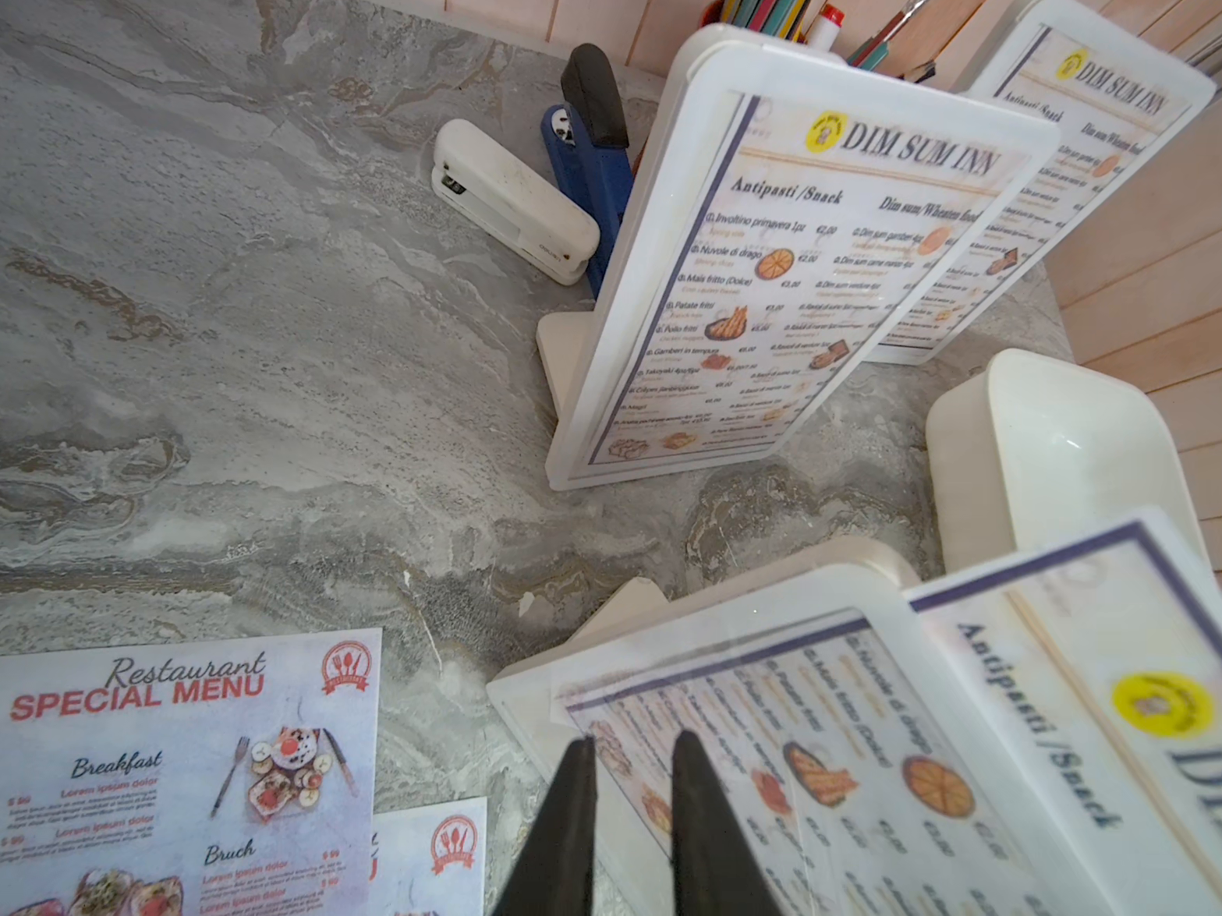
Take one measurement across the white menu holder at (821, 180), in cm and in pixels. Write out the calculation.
True span ≈ 21.0 cm
Opposite edges: (676, 471), (879, 75)
Span in pixels = √((879 - 676)² + (471 - 75)²) = 445 px
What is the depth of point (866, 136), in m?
0.166
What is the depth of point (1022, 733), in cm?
9.6
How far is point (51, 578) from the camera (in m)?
0.214
